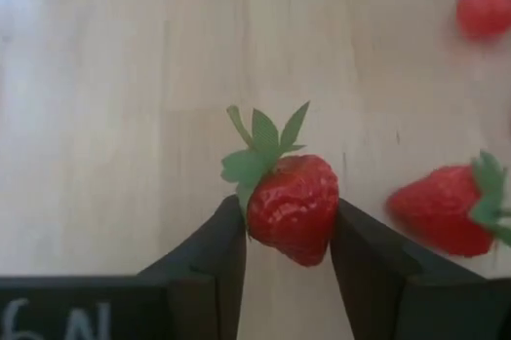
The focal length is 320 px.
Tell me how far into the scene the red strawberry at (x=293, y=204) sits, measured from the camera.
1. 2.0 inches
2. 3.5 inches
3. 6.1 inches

2

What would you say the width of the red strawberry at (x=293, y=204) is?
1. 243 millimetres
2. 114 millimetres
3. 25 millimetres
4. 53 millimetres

3

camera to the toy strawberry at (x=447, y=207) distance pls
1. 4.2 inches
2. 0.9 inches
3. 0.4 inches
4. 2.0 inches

1

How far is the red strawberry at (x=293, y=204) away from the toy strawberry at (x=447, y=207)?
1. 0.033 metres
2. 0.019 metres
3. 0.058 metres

3

